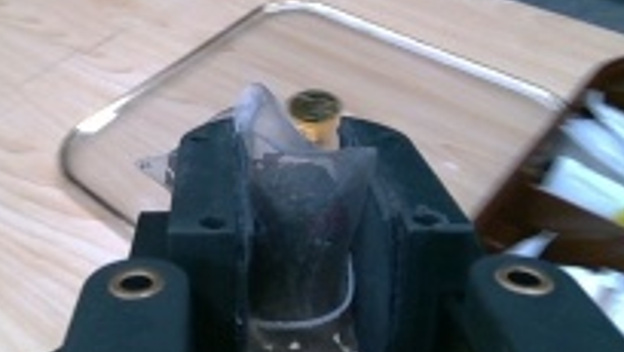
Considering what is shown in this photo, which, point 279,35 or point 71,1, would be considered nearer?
point 279,35

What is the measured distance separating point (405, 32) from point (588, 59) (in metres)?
0.127

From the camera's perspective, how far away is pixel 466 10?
20.81 inches

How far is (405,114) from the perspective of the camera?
1.436 feet

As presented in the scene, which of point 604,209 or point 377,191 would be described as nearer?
point 377,191

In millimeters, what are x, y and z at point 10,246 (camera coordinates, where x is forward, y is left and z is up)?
(358, 169, -40)

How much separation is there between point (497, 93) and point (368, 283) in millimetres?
388

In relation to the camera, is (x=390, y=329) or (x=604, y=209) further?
(x=604, y=209)

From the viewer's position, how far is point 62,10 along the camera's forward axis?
1.751ft

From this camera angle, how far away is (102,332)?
62mm

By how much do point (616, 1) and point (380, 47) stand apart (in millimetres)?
1487

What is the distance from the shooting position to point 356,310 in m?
0.094

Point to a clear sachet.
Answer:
(295, 231)

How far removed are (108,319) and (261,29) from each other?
0.466 meters

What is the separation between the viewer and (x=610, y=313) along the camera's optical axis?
29.3 cm

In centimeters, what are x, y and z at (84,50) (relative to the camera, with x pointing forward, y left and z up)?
(49.2, 17.6, 9.7)

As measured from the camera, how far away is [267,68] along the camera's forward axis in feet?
1.555

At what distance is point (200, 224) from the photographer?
0.076 meters
